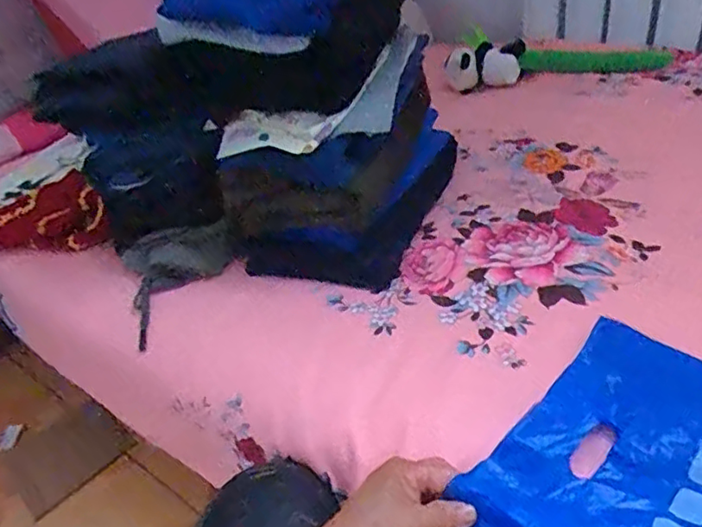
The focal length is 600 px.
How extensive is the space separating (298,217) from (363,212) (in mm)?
79

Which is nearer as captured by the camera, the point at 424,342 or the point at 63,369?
the point at 424,342

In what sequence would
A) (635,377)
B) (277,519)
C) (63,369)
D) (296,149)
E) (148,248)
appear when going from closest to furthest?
(635,377) → (277,519) → (296,149) → (148,248) → (63,369)

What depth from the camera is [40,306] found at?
99.5cm

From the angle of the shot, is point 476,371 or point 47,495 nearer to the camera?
point 476,371

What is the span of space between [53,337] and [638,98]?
1.03m

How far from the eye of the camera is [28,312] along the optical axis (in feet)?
3.30

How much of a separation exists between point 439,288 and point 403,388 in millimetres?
133

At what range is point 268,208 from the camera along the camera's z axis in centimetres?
65.5

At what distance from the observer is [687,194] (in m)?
0.69

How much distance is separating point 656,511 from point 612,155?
50.7 centimetres

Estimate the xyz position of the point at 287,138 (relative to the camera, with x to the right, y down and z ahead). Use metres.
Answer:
(-0.063, -0.127, 0.615)

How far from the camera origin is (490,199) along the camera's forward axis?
2.421ft

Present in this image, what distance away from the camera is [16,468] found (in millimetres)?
1016

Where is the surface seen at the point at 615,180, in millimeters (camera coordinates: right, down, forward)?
(332, -104, 733)

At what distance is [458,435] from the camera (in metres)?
0.50

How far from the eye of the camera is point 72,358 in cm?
114.1

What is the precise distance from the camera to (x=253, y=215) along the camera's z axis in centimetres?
65.6

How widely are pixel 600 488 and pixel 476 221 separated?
343 mm

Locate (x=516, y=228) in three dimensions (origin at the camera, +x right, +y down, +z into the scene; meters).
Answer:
(0.191, -0.040, 0.678)

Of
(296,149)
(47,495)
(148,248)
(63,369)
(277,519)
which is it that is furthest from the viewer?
(63,369)

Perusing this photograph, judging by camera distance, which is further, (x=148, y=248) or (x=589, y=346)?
(x=148, y=248)

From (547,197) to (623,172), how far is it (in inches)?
4.50
